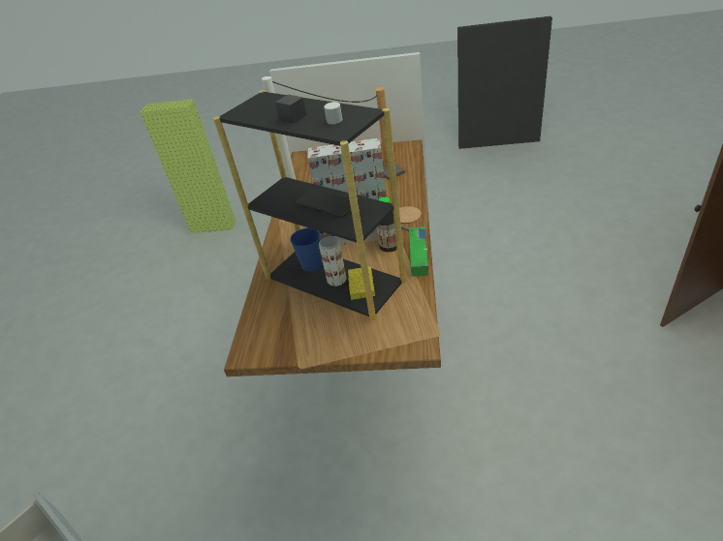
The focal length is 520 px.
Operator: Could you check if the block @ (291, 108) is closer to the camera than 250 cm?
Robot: Yes
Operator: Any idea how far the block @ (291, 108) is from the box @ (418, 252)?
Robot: Going straight from the block @ (291, 108) to the box @ (418, 252) covers 54 cm.
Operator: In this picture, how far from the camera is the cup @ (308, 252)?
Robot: The cup @ (308, 252) is at a depth of 140 cm.
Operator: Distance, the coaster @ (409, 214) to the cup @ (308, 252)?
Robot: The 3D distance between the coaster @ (409, 214) and the cup @ (308, 252) comes to 38 cm.
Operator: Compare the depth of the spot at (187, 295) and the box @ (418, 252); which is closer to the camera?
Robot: Measured from the camera, the closer of the spot at (187, 295) and the box @ (418, 252) is the box @ (418, 252).
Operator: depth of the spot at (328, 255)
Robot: In camera coordinates, the spot at (328, 255) has a depth of 132 cm.
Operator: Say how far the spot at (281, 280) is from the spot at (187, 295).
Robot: The spot at (187, 295) lies at a distance from the spot at (281, 280) of about 152 cm.
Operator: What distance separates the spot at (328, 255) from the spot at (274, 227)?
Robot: In the real scene, the spot at (328, 255) and the spot at (274, 227) are separated by 40 cm, point to point.
